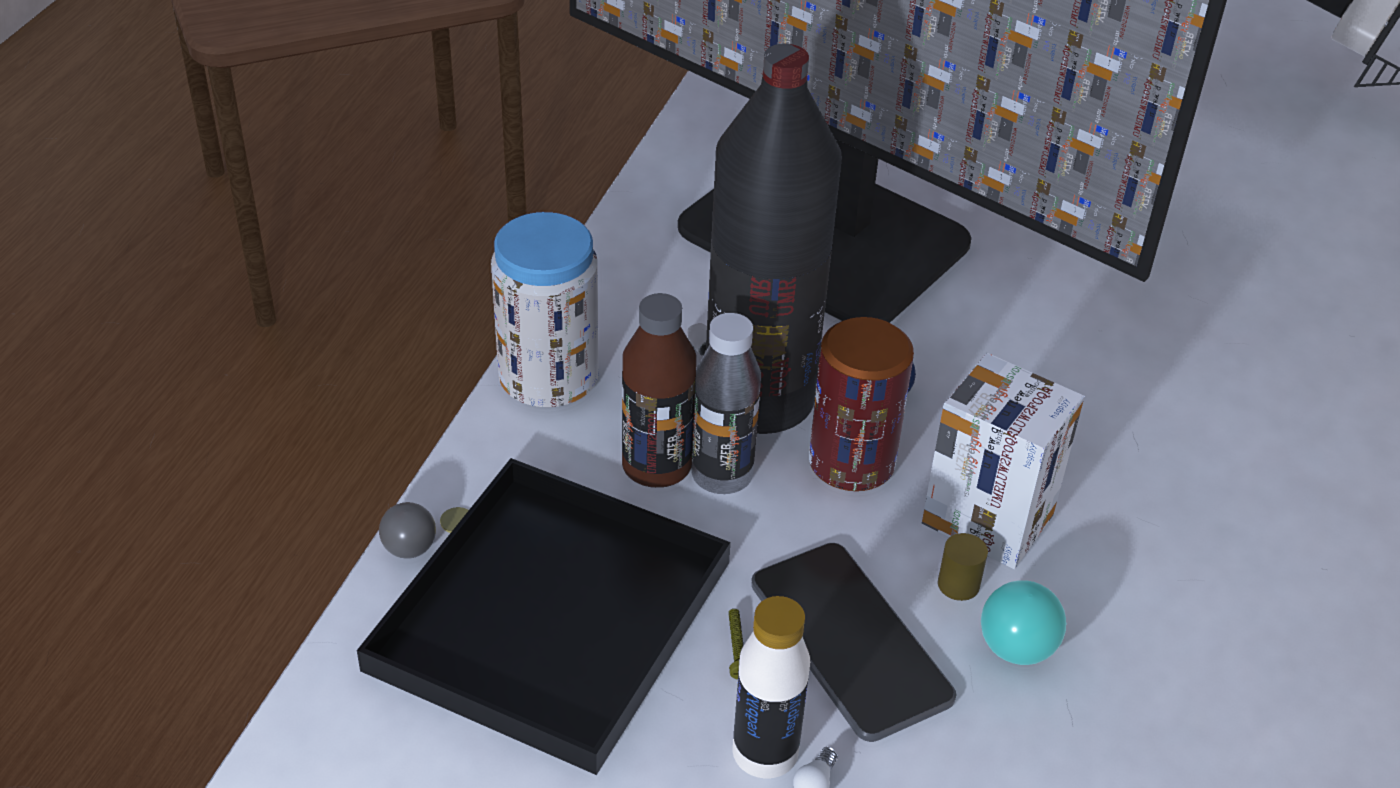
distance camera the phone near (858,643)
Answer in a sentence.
It's about 1154 mm away.
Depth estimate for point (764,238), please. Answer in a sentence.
I'd estimate 1179 mm.
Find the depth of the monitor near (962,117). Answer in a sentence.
The depth is 1314 mm.
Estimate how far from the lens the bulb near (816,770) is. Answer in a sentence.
It's roughly 1062 mm from the lens.
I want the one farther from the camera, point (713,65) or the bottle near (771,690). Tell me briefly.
point (713,65)
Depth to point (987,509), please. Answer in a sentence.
I'd estimate 1197 mm.
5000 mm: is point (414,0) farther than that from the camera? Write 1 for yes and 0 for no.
0
